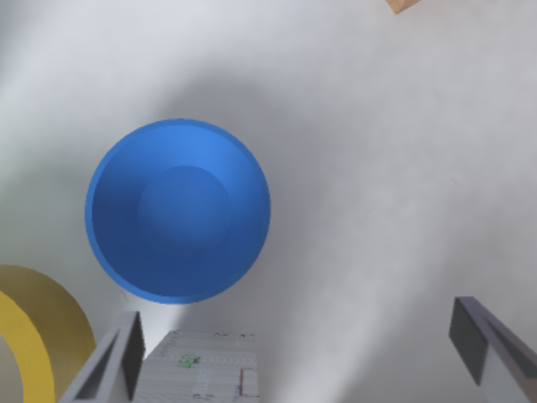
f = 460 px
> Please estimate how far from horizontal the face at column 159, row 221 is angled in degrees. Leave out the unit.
0
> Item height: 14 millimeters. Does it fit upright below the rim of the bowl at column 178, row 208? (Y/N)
Y.
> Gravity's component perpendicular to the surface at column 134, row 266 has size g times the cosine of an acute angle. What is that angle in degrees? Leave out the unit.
54
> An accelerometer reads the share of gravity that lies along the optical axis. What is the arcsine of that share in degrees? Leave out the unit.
85
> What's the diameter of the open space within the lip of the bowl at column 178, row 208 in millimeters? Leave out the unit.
75
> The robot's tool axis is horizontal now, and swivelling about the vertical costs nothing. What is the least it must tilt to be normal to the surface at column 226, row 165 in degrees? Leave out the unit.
38
